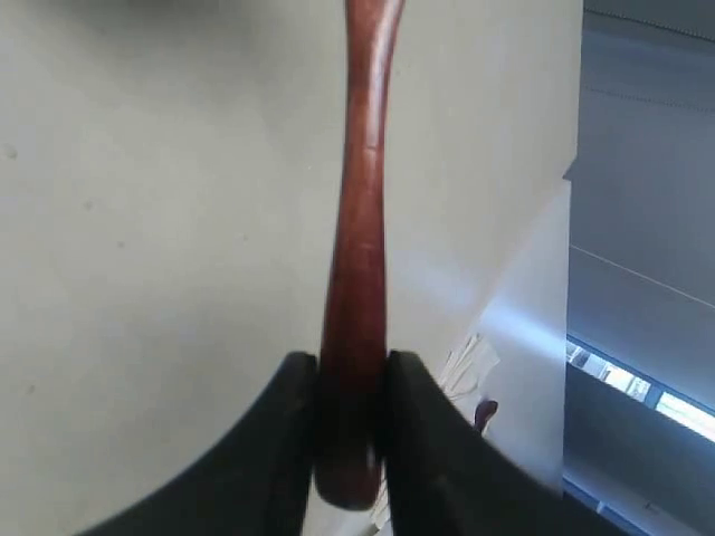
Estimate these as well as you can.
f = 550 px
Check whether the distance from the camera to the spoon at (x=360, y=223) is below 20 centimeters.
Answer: Yes
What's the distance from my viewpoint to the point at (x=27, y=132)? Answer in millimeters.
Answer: Approx. 178 millimeters
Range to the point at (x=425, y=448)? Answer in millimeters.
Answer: Approx. 80 millimeters
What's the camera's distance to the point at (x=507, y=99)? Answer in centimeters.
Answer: Approx. 43.7 centimeters
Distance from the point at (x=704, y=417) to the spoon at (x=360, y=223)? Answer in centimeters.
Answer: Approx. 243.5 centimeters
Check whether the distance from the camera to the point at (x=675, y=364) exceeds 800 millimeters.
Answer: Yes
